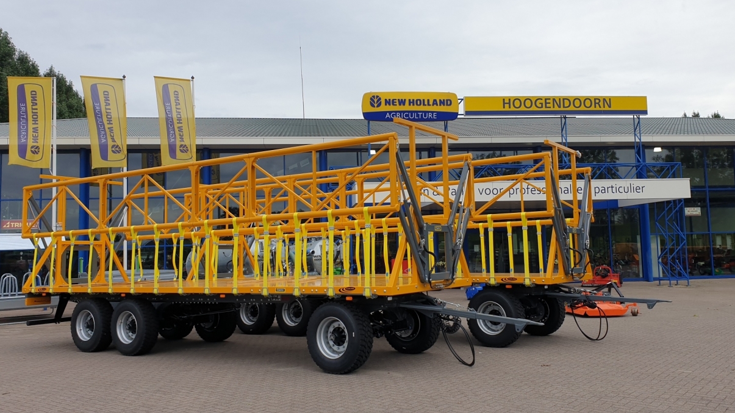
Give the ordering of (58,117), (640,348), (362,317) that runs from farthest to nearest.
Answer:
1. (58,117)
2. (640,348)
3. (362,317)

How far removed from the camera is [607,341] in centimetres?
1041

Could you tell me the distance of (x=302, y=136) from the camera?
23.3 m

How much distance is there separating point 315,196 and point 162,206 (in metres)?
13.7

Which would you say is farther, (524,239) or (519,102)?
(519,102)

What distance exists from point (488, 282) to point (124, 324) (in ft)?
20.6

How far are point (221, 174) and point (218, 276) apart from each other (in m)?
12.6

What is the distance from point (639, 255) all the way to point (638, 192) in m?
6.87

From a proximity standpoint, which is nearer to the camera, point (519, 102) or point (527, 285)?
point (527, 285)

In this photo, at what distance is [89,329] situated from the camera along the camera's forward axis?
11.0 metres

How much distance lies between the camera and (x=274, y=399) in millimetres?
6742

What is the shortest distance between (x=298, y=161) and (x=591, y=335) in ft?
50.3

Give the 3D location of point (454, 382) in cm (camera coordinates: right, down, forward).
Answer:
(107, 216, 740)

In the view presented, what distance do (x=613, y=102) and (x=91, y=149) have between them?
57.7 ft

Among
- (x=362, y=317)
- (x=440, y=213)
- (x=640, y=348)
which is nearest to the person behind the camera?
(x=362, y=317)

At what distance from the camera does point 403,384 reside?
737 centimetres

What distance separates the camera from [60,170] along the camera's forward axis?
24.0m

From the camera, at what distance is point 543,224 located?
11.5 metres

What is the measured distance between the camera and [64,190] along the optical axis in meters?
11.9

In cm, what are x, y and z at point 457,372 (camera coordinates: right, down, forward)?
(120, 221, 807)

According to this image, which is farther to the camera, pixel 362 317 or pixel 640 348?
pixel 640 348

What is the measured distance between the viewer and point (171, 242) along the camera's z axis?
23544 millimetres

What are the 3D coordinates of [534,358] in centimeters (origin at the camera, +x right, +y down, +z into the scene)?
(250, 227, 902)
